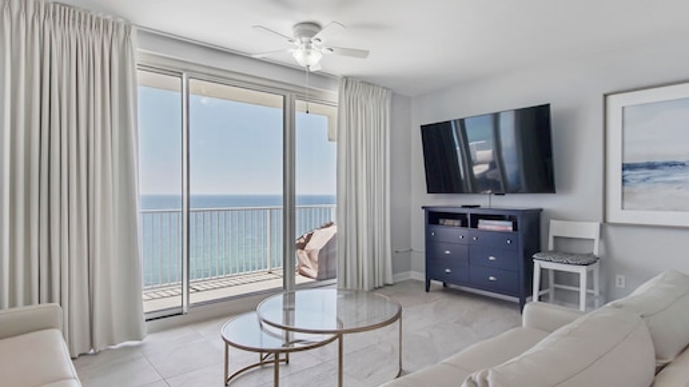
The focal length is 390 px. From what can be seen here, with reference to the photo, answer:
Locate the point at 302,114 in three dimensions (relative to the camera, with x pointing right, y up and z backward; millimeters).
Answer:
(-464, 879, -4287)

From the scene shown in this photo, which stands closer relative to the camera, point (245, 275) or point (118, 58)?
point (118, 58)

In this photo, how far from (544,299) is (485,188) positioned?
121cm

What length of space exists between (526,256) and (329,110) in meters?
2.59

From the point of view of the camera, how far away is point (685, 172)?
308cm

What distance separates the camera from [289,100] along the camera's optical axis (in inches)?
161

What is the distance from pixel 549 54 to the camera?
355 centimetres

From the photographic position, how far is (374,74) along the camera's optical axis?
421cm

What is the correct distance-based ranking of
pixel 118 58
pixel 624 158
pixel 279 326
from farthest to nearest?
pixel 624 158
pixel 118 58
pixel 279 326

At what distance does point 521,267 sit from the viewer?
3686 mm

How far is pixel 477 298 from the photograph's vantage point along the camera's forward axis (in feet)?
13.9

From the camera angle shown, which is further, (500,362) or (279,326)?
(279,326)

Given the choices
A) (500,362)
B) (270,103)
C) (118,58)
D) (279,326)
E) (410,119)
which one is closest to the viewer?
(500,362)

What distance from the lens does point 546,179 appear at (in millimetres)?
3722

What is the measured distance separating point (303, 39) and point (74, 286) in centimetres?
238

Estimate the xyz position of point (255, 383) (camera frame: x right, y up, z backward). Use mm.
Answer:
(-528, -1129, -2381)

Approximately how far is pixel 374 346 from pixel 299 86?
265 cm

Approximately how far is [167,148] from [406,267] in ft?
10.7

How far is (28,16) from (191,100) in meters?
1.24

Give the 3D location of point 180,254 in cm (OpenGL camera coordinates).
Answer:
(-141, -52, -341)

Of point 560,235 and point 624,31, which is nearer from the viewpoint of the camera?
point 624,31

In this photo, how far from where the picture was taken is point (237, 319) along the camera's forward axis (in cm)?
258

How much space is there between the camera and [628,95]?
3.33 metres
